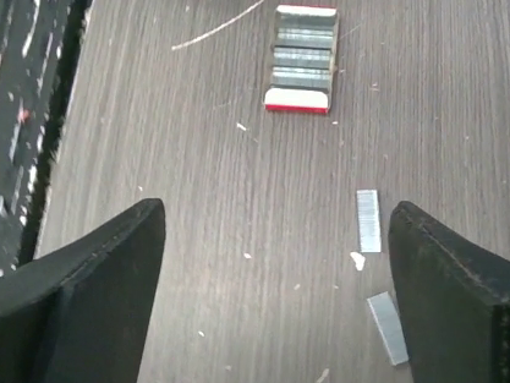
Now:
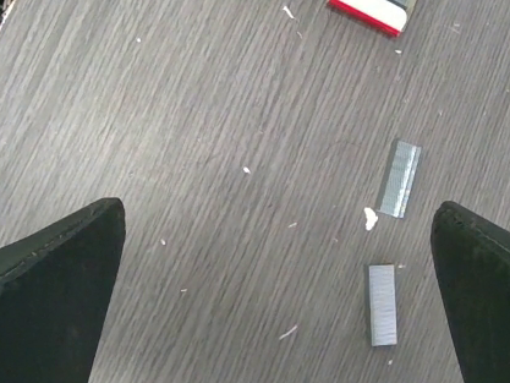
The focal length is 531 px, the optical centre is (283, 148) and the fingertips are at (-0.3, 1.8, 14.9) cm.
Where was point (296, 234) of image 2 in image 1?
[302, 292]
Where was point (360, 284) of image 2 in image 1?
[368, 316]
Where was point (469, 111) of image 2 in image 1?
[409, 146]
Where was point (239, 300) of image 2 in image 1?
[274, 361]
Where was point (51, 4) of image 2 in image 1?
[75, 185]
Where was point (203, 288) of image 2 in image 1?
[243, 360]
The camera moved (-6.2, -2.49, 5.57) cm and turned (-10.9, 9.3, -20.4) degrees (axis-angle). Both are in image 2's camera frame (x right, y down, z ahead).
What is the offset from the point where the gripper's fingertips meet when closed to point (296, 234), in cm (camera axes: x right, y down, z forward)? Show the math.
In image 1: (302, 292)
Lens distortion: small
With the camera's turn undone = (302, 292) rotated by (10.9, -9.3, 20.4) degrees = (185, 173)
Shift in x = 185 − 296 = -111 px
Pixels from centre = 185 − 283 = -98 px
Depth = (focal length × move right − pixels from centre × move ahead) / shift = (531 × (-6.2) − (-98) × 5.57) / (-111) = (-3292.2 − (-545.86)) / (-111) = -2746.34 / (-111) = 24.7 cm
Right of the camera = (x − centre x) × depth / focal length = (296 − 283) × 24.7 / 531 = 0.6 cm
Down from the camera = (y − centre y) × depth / focal length = (234 − 148) × 24.7 / 531 = 4.0 cm
Offset = (right, down, depth) − fingertips = (0.6, 4.0, 24.7) − (-0.3, 1.8, 14.9) = (0.9, 2.2, 9.8) cm
Between the fingers? no
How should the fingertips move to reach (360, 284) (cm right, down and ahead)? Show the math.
In image 1: (368, 316)
Lens distortion: small
With the camera's turn undone = (368, 316) rotated by (10.9, -9.3, 20.4) degrees = (238, 214)
Shift in x = 238 − 360 = -122 px
Pixels from centre = 238 − 283 = -45 px
Depth = (focal length × move right − pixels from centre × move ahead) / shift = (531 × (-6.2) − (-45) × 5.57) / (-122) = (-3292.2 − (-250.65)) / (-122) = -3041.55 / (-122) = 24.9 cm
Right of the camera = (x − centre x) × depth / focal length = (360 − 283) × 24.9 / 531 = 3.6 cm
Down from the camera = (y − centre y) × depth / focal length = (284 − 148) × 24.9 / 531 = 6.4 cm
Offset = (right, down, depth) − fingertips = (3.6, 6.4, 24.9) − (-0.3, 1.8, 14.9) = (3.9, 4.6, 10.0) cm
Between the fingers? no
